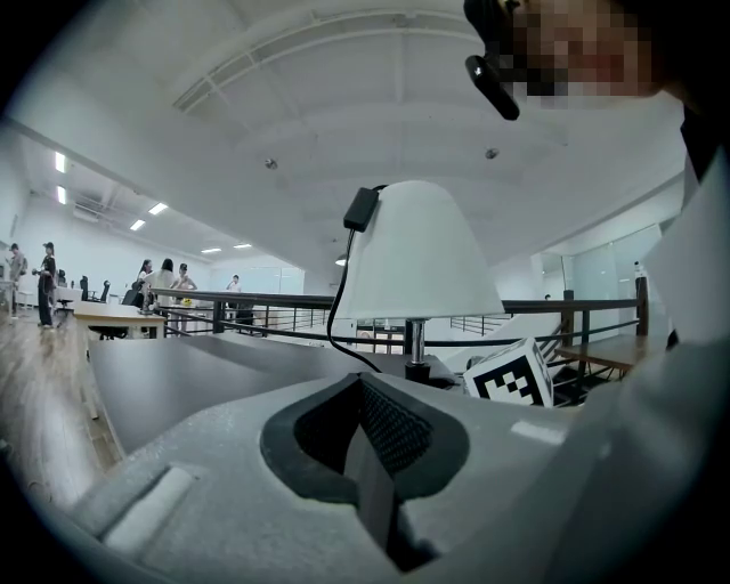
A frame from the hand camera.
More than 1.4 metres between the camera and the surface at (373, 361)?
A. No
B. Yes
A
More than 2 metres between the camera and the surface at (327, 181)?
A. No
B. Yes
B
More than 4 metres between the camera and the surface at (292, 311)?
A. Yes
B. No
A
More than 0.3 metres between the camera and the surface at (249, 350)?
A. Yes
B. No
A
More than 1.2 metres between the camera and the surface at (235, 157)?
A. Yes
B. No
A
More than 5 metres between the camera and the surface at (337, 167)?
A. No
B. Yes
A
